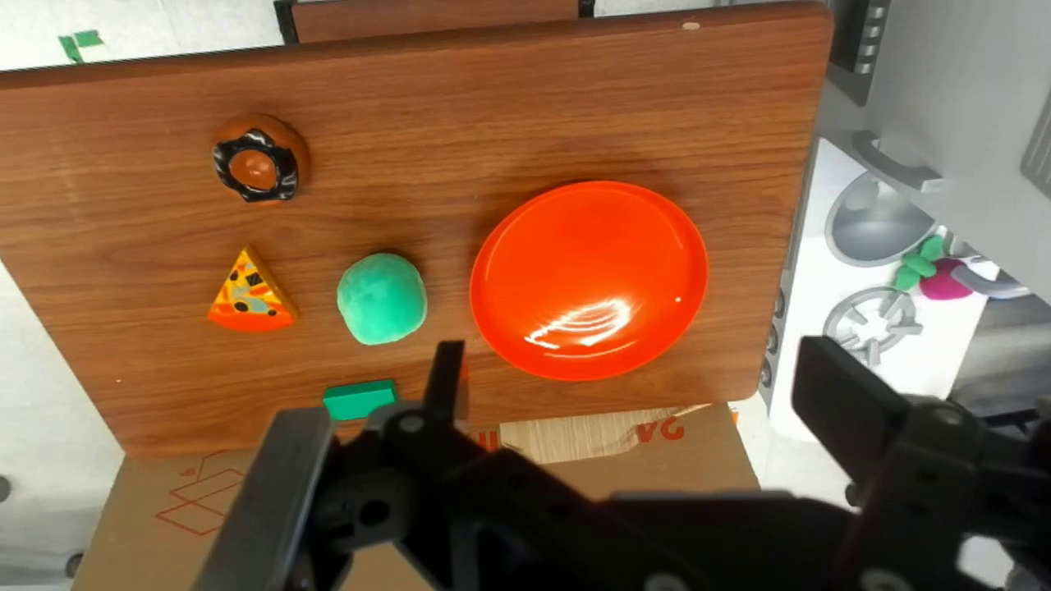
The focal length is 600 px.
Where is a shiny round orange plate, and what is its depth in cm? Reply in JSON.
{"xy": [591, 255], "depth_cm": 46.3}
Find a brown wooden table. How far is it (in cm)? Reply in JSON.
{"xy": [394, 122], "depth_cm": 39.6}
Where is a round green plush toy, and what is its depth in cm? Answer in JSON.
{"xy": [383, 298], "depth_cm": 41.0}
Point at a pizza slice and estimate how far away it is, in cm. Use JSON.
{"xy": [252, 296], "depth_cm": 44.7}
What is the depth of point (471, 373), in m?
0.527
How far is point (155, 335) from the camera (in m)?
0.478
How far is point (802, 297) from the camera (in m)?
0.821
